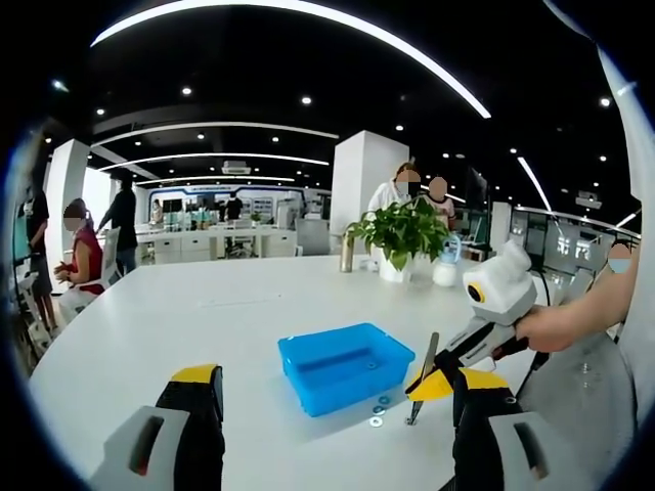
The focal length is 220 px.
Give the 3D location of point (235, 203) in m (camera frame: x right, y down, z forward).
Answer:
(-2.399, -1.427, 4.340)

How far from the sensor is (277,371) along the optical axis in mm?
299

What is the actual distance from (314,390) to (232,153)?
500.8cm

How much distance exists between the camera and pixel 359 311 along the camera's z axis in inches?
21.78

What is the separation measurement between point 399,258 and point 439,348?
1.346ft

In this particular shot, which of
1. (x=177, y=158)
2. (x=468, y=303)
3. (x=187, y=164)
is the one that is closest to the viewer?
(x=468, y=303)

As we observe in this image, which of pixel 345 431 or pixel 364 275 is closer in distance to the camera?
pixel 345 431

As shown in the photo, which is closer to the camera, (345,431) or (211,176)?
(345,431)

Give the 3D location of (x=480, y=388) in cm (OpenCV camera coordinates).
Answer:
(6.1, 5.4, 7.0)

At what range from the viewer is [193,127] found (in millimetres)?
2447

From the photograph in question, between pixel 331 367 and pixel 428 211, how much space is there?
0.659 meters

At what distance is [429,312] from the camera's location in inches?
22.06

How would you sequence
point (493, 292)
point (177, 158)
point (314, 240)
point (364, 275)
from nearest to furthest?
1. point (493, 292)
2. point (364, 275)
3. point (314, 240)
4. point (177, 158)

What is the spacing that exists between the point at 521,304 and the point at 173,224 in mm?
5442

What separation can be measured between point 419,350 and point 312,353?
0.675 feet

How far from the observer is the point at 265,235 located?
2.740 metres

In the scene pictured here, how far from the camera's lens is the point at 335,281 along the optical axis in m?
0.798

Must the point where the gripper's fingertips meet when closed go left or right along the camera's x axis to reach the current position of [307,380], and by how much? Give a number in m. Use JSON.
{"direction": "left", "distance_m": 0.054}

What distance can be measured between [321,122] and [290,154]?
165.7 cm

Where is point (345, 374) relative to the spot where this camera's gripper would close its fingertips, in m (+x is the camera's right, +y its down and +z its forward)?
(0.002, 0.111, 0.190)

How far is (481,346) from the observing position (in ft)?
0.590

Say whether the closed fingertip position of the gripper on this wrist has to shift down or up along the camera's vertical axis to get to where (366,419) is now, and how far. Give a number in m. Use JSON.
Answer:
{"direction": "down", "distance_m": 0.133}

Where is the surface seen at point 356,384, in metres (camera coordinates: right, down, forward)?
(0.018, 0.146, 0.239)

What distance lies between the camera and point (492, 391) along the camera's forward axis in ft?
0.211

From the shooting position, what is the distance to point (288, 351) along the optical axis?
30.6cm

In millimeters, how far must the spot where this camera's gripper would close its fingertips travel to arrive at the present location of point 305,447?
156

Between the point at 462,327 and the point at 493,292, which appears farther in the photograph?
the point at 462,327
